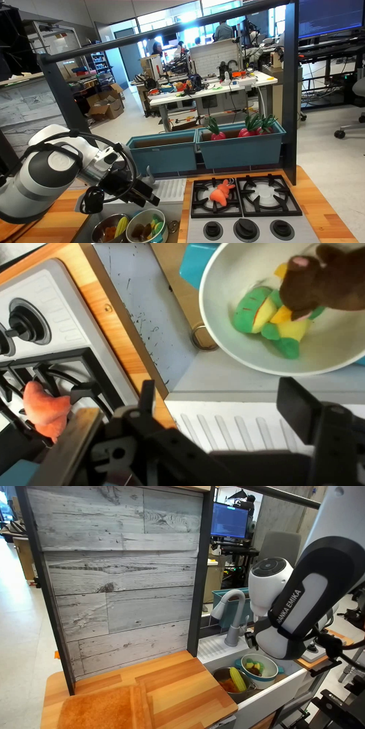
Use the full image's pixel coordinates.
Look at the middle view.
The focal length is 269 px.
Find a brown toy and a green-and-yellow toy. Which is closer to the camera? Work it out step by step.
Brown toy: at (337, 277), depth: about 17.8 cm
Green-and-yellow toy: at (259, 312), depth: about 22.6 cm
Depths: 17.8 < 22.6
Answer: brown toy
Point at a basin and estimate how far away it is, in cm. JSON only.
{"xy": [144, 308], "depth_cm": 25.2}
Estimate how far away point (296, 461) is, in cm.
8.8
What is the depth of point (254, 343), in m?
0.24
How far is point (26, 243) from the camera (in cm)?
105.8
